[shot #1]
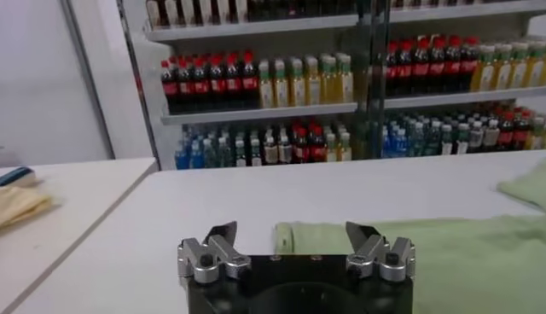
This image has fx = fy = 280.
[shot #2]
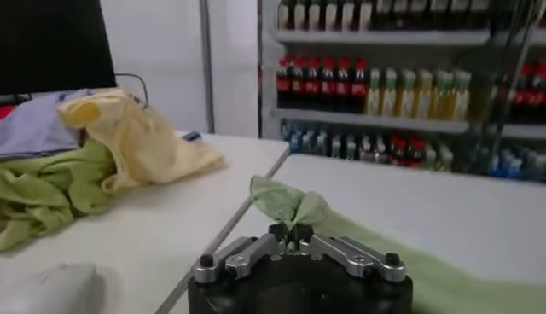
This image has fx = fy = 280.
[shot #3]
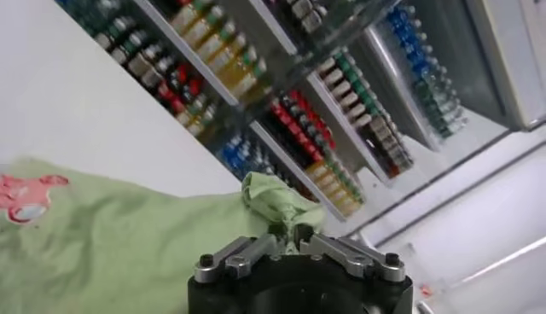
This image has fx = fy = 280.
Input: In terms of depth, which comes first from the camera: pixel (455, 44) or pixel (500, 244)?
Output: Pixel (455, 44)
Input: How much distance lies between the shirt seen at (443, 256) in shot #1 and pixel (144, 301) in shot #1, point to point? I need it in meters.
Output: 0.300 meters
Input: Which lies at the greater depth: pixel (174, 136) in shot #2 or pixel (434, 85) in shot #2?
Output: Pixel (434, 85) in shot #2
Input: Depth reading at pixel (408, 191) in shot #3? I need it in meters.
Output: 1.599 meters
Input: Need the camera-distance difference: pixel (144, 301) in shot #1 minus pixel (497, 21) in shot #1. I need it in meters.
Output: -1.181 meters
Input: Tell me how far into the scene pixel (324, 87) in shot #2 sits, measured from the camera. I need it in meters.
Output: 1.322 meters
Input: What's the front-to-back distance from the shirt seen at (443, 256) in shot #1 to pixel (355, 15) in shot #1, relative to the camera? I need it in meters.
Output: 0.853 meters
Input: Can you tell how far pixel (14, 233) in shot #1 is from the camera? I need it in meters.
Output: 0.373 meters
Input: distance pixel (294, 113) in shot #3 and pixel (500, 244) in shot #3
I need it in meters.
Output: 2.367 meters
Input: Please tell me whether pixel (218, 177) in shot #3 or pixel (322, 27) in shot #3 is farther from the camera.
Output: Pixel (322, 27) in shot #3
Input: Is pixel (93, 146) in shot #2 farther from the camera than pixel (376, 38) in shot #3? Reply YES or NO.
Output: NO
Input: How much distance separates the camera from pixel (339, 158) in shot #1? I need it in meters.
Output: 1.353 meters
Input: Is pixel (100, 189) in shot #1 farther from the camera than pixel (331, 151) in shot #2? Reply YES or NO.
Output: NO
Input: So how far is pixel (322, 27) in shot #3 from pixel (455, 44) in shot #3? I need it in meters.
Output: 0.763 meters
